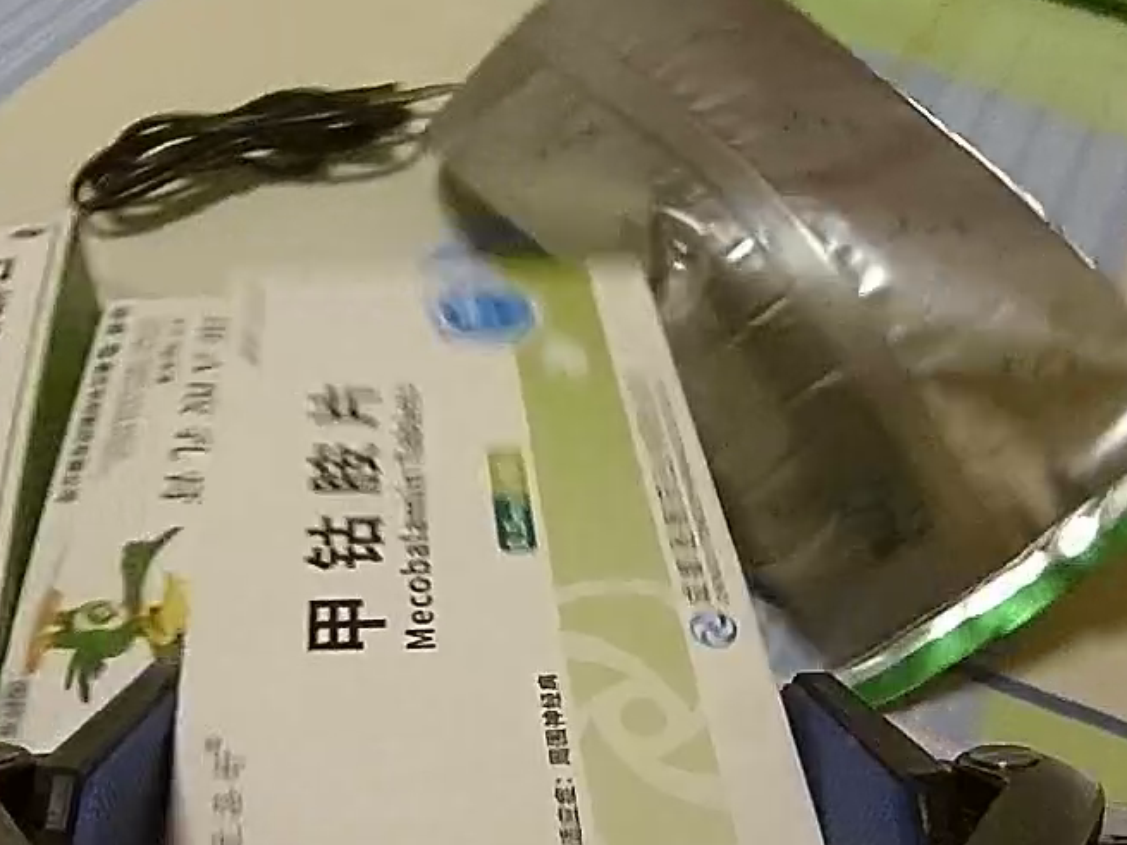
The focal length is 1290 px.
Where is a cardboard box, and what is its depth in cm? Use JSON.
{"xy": [479, 699], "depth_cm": 12.8}
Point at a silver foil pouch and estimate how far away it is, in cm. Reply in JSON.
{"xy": [938, 419], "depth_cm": 20.7}
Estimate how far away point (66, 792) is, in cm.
10.2
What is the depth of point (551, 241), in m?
0.238
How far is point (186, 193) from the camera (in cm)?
30.3
